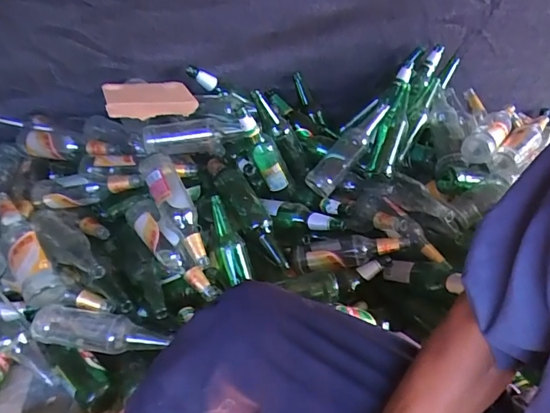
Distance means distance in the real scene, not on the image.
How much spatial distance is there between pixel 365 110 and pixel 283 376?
836mm

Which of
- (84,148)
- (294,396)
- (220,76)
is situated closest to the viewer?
(294,396)

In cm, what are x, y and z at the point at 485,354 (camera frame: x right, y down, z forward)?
(18.1, 12.8, 35.5)

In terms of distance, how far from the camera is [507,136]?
38.18 inches

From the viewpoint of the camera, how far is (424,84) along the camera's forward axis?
109.8 cm

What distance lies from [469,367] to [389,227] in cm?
53.8

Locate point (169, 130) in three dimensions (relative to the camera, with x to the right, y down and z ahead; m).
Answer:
(-0.230, -0.166, 0.902)

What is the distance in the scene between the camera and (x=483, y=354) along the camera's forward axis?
35.5 centimetres

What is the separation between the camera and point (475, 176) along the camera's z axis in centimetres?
95.8

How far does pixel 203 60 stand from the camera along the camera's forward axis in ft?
3.317

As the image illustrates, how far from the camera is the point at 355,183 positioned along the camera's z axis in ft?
3.214

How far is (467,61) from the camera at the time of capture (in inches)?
45.51

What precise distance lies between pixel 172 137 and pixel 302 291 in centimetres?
42.8

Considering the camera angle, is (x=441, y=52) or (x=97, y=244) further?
(x=441, y=52)

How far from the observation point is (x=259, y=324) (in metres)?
0.443

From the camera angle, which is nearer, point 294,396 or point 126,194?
point 294,396

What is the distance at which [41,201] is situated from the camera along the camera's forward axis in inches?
35.09

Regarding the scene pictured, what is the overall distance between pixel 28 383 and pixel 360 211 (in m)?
0.750

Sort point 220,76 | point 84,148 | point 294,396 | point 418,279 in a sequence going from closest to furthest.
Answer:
1. point 294,396
2. point 418,279
3. point 84,148
4. point 220,76

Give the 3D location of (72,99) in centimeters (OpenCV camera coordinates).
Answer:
(-51.3, -27.1, 104.7)

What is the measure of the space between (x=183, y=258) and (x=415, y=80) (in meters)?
0.749

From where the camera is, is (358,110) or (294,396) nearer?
(294,396)

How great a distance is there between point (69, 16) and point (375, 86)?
753 millimetres
